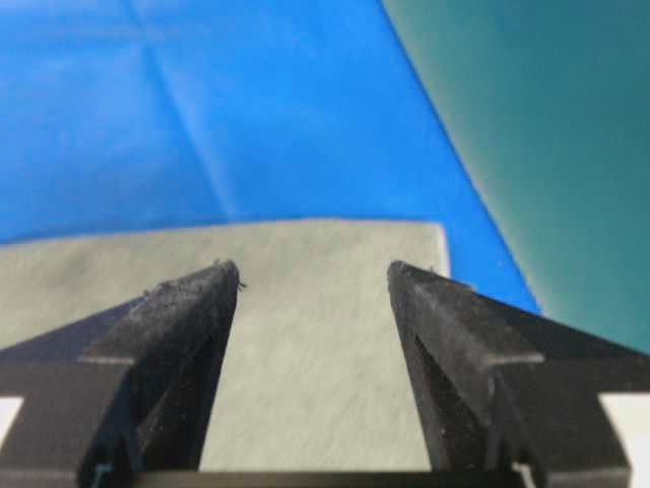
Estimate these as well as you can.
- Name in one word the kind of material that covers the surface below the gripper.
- Cloth
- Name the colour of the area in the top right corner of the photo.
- Teal green
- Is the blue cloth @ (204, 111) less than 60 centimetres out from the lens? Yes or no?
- yes
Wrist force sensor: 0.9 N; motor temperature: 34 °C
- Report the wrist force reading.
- The wrist force reading is 0.9 N.
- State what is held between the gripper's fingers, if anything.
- Nothing is held
